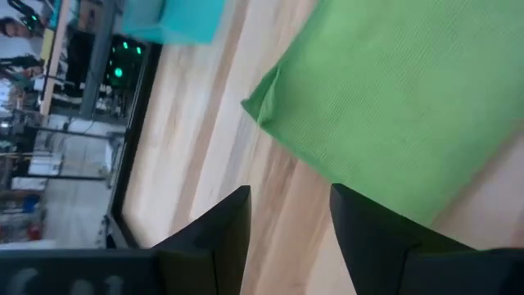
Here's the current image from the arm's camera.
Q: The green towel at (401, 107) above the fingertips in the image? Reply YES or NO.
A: YES
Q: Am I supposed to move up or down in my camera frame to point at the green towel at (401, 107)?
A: up
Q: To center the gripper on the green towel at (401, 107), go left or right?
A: right
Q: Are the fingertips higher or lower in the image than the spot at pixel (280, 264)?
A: higher
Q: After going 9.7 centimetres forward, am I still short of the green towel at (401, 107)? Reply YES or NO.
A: NO
